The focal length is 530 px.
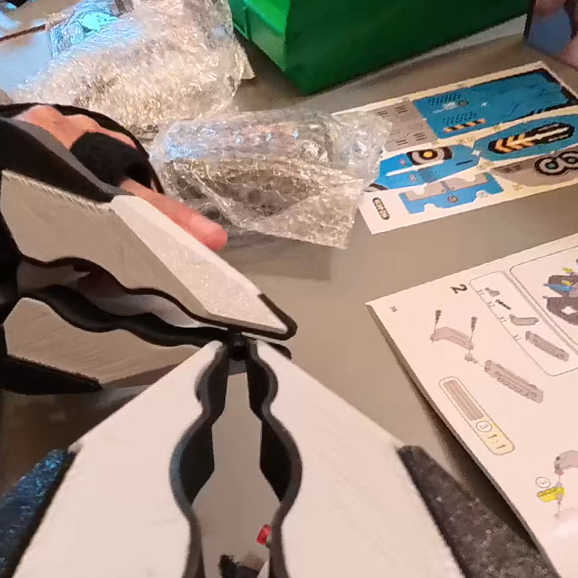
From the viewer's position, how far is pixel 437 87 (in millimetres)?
435

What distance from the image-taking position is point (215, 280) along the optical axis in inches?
6.18

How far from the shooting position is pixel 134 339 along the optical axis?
0.162 metres

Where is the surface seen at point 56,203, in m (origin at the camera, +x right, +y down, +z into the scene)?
(-0.071, -0.024, 0.164)

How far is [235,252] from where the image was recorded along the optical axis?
12.99 inches

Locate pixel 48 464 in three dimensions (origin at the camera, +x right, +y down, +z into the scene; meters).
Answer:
(-0.042, 0.030, 0.084)

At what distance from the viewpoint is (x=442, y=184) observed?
35.7 centimetres

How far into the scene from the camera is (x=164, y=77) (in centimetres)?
40.0

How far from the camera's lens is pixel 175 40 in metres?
0.405

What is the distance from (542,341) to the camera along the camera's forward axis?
26.2 cm

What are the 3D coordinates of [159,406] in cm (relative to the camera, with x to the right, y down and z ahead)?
(-2.6, 2.4, 10.1)

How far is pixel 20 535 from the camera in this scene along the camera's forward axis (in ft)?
0.226
